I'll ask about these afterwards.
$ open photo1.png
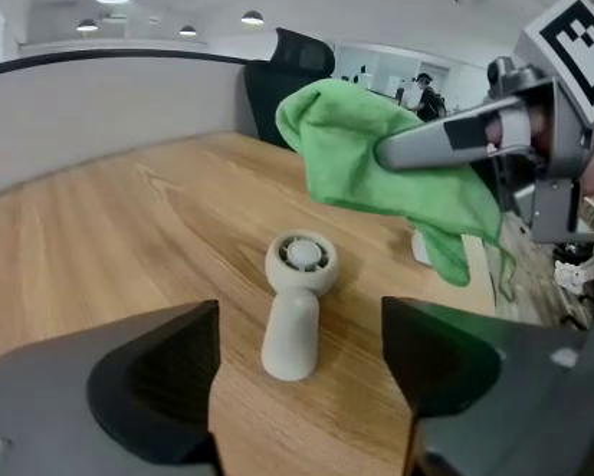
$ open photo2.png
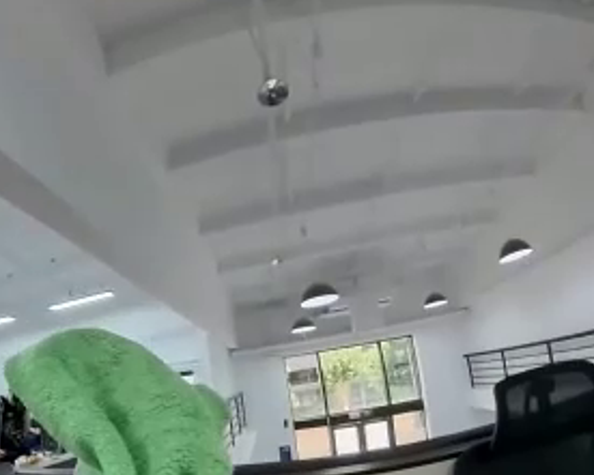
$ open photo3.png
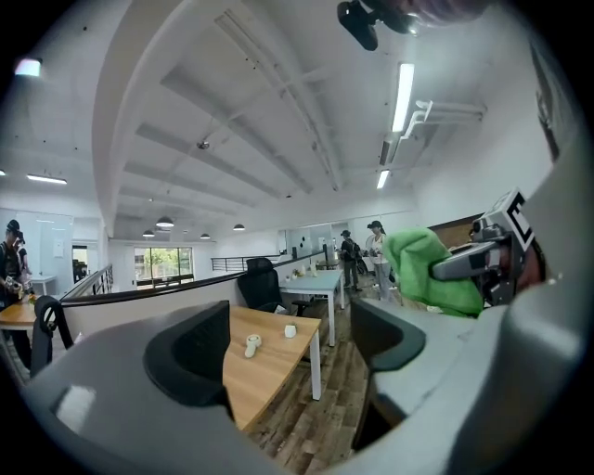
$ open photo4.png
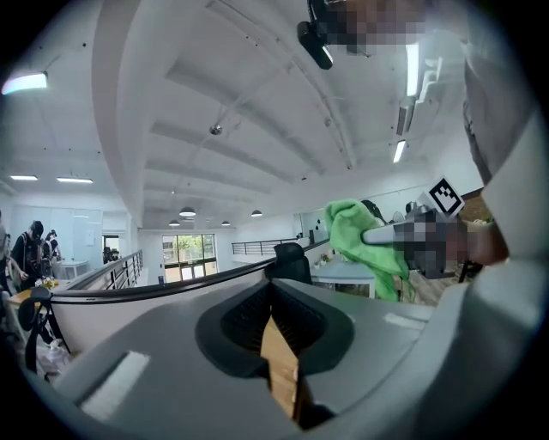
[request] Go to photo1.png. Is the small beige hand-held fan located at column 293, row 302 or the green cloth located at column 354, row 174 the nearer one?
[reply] The green cloth
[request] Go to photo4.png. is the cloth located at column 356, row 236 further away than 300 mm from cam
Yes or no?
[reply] No
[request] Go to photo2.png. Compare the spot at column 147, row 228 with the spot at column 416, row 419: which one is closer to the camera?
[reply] The spot at column 147, row 228
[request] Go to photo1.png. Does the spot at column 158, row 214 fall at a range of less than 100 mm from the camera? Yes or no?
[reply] No
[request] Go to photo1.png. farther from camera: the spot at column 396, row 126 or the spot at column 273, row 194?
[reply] The spot at column 273, row 194
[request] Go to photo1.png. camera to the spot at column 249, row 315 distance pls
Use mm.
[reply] 204 mm
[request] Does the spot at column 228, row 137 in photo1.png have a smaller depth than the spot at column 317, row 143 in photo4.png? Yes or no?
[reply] Yes
